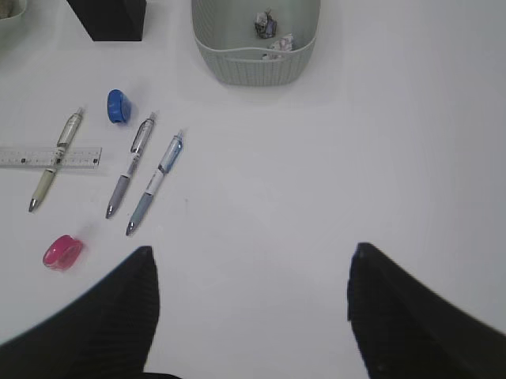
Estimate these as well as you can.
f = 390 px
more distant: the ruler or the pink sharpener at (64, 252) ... the ruler
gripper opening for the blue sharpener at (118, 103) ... 3.2 centimetres
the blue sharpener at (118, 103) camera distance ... 49.6 centimetres
